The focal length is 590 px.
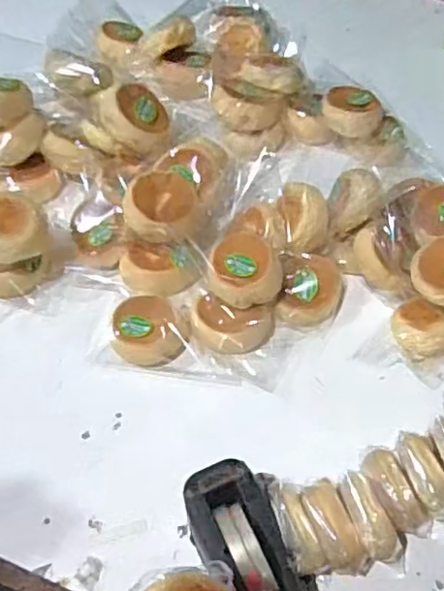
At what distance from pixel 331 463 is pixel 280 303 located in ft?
0.687

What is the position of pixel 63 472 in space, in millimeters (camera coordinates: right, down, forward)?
(-177, 202, 681)

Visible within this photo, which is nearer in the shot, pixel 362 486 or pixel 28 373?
pixel 362 486

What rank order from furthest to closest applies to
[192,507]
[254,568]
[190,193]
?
[190,193] > [192,507] > [254,568]

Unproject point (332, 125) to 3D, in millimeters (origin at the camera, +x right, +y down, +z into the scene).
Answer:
(161, -239, 879)

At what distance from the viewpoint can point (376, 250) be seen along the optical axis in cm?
73.3

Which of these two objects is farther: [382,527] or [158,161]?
[158,161]

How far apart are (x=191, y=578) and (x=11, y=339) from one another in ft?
1.543

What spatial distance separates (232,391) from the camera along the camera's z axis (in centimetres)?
69.9

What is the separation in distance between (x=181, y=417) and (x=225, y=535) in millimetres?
208

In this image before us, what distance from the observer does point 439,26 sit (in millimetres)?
1097

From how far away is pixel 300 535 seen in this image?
0.523m

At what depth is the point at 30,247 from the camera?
786mm

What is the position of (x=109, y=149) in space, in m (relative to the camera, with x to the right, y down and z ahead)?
(-0.146, -0.190, 0.871)

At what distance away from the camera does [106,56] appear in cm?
98.8

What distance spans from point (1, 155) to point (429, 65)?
0.711 meters

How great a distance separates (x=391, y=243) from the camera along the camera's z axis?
72.3 centimetres

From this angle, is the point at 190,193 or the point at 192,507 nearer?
the point at 192,507

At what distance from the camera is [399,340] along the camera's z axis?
0.700 meters

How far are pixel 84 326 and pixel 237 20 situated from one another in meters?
0.575

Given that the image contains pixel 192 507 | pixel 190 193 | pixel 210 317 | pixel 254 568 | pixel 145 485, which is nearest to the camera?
pixel 254 568

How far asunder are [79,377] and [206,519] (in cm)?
27.6

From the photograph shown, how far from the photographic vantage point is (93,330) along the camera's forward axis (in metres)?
0.763
